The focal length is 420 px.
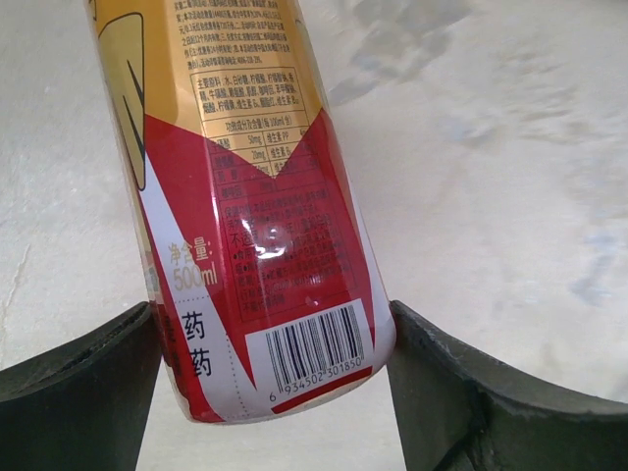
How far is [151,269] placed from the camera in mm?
108

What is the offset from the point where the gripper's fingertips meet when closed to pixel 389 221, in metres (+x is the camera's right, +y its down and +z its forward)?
(0.063, -0.035, 0.133)

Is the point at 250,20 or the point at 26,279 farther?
the point at 26,279

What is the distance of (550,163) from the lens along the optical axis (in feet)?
1.022

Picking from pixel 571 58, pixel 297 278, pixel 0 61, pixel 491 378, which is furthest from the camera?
pixel 571 58

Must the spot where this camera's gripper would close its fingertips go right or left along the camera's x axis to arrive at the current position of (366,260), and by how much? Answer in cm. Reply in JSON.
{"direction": "right", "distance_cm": 2.8}

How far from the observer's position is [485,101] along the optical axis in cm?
29.0

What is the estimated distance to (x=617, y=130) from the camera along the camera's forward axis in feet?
1.065

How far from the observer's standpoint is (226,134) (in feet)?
0.342

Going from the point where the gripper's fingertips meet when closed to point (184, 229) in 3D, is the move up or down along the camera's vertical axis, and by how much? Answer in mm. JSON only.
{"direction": "up", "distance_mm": 27}

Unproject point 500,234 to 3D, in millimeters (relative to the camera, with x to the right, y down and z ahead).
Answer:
(133, -1, 307)

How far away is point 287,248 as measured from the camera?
0.349ft

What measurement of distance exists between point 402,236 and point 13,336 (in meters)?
0.240

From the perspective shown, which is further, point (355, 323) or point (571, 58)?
point (571, 58)

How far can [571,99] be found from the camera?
12.18 inches

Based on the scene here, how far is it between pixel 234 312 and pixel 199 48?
0.218ft

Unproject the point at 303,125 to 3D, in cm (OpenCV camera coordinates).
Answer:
(-0.3, -3.0, 11.4)

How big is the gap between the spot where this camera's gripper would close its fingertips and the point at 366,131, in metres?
0.158

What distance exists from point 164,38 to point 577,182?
0.318 m

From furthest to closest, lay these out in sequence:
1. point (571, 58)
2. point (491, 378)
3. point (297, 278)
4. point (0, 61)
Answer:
point (571, 58), point (0, 61), point (297, 278), point (491, 378)

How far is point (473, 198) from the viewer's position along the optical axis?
29.6 centimetres

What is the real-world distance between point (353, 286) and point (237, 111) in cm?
5.4

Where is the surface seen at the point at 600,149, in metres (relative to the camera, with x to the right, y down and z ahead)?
(0.213, -0.064, 0.322)

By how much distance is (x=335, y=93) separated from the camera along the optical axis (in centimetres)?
26.0

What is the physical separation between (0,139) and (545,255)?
1.175ft

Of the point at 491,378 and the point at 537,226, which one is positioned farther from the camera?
the point at 537,226

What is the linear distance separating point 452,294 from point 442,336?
0.669 feet
